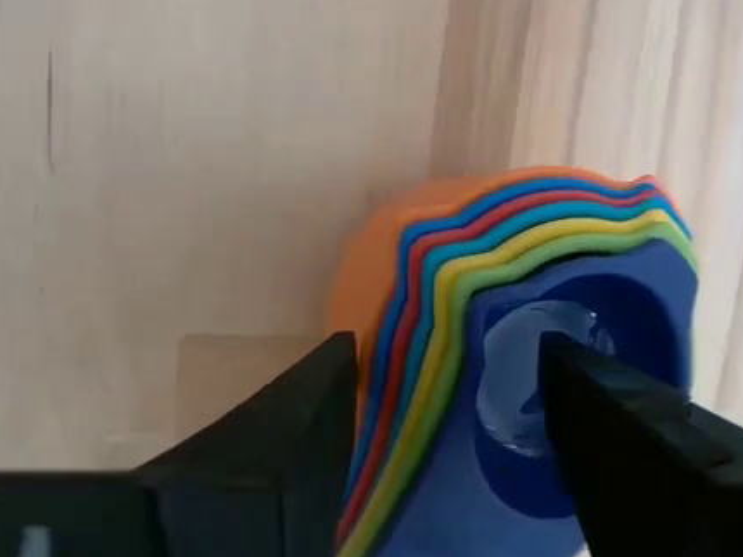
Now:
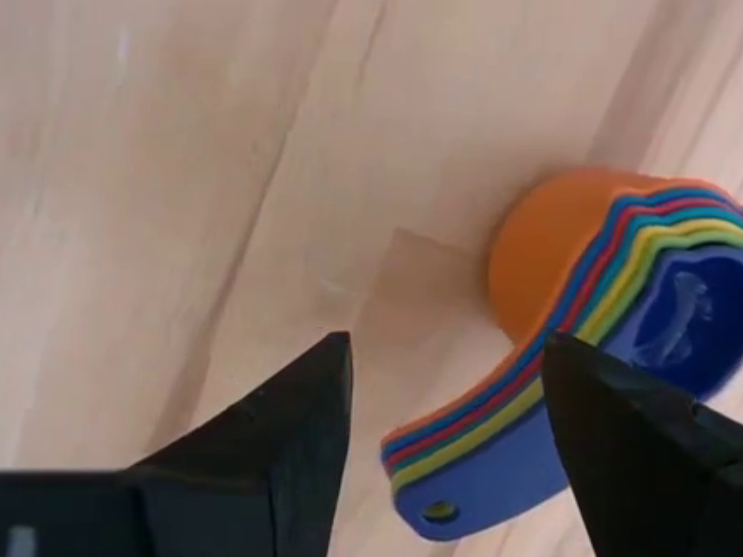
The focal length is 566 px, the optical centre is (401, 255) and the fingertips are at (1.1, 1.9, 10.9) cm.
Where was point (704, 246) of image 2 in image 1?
[547, 268]
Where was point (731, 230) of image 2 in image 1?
[595, 229]
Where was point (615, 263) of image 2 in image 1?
[420, 328]
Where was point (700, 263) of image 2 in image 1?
[548, 294]
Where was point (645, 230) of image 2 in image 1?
[446, 270]
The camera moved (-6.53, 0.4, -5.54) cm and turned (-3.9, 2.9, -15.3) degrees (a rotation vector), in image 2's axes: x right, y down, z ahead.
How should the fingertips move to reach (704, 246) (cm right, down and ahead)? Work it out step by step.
Match in image 1: (547, 268)
Lens distortion: small
Without the rotation = (547, 268) rotated by (3.9, -2.9, 15.3) degrees = (514, 264)
Parallax in x = 514 - 704 = -190 px
Pixels from centre = 514 - 401 = 113 px
Depth = (focal length * move right - pixels from centre * move ahead) / parallax = (566 * (-6.53) - 113 * (-5.54)) / (-190) = (-3695.98 - (-626.02)) / (-190) = -3069.96 / (-190) = 16.2 cm
Right of the camera = (x - centre x) * depth / focal length = (704 - 401) * 16.2 / 566 = 8.7 cm
Down from the camera = (y - centre y) * depth / focal length = (246 - 255) * 16.2 / 566 = -0.3 cm
Offset = (right, down, depth) - fingertips = (8.7, -0.3, 16.2) - (1.1, 1.9, 10.9) = (7.6, -2.2, 5.3) cm
If I closed now, would that point be between the fingertips? no
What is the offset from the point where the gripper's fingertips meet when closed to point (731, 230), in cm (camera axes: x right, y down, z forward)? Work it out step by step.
Match in image 1: (595, 229)
Lens distortion: small
Without the rotation = (595, 229) rotated by (3.9, -2.9, 15.3) degrees = (569, 239)
Parallax in x = 569 - 731 = -162 px
Pixels from centre = 569 - 401 = 168 px
Depth = (focal length * move right - pixels from centre * move ahead) / parallax = (566 * (-6.53) - 168 * (-5.54)) / (-162) = (-3695.98 - (-930.72)) / (-162) = -2765.26 / (-162) = 17.1 cm
Right of the camera = (x - centre x) * depth / focal length = (731 - 401) * 17.1 / 566 = 10.0 cm
Down from the camera = (y - centre y) * depth / focal length = (230 - 255) * 17.1 / 566 = -0.8 cm
Offset = (right, down, depth) - fingertips = (10.0, -0.8, 17.1) - (1.1, 1.9, 10.9) = (8.9, -2.7, 6.2) cm
If I closed now, would that point be between the fingertips? no
